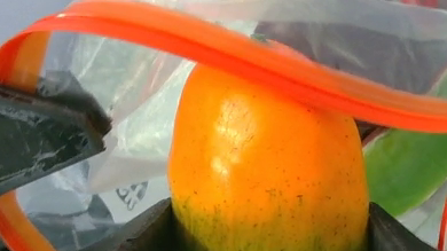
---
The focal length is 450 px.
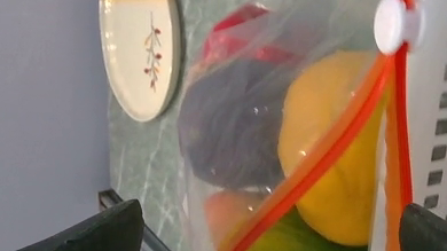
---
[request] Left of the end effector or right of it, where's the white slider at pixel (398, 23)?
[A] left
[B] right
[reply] B
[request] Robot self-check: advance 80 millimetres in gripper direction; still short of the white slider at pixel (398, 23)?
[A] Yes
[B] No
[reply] B
